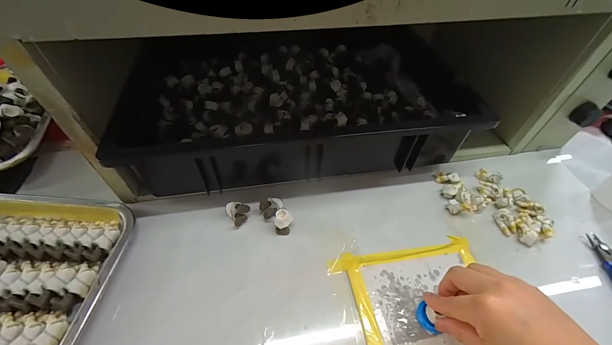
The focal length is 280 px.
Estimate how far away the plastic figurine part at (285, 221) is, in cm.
33.4
